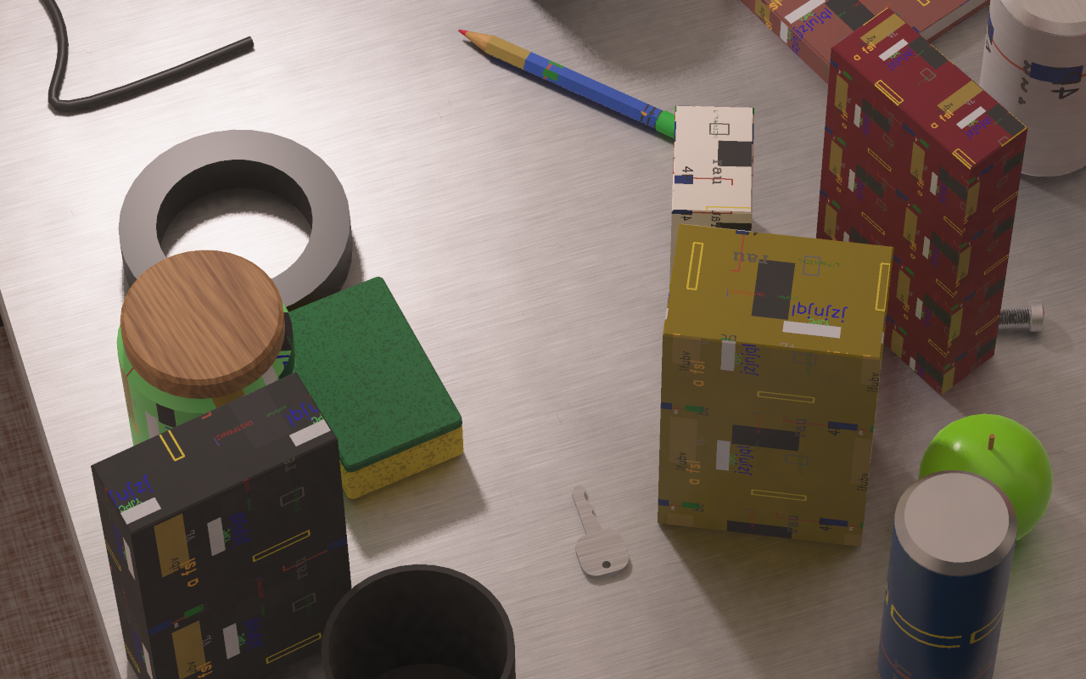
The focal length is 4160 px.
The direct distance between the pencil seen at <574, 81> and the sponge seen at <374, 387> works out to 22 cm.
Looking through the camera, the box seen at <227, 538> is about 179 cm away.
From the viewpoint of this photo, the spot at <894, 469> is 196 cm away.
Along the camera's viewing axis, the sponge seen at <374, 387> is 195 cm out.
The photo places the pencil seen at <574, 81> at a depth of 208 cm.
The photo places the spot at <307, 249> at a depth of 201 cm.
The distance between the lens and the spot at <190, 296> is 189 cm.
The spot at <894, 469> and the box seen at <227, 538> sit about 35 cm from each other.
